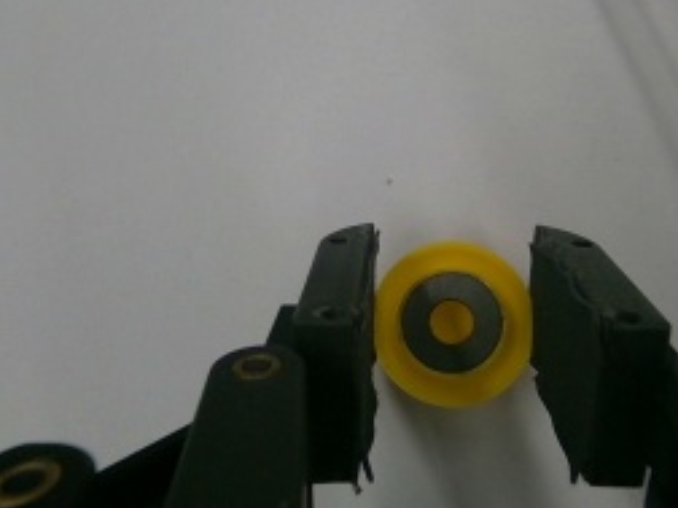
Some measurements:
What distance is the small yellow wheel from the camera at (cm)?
Approx. 8.7 centimetres.
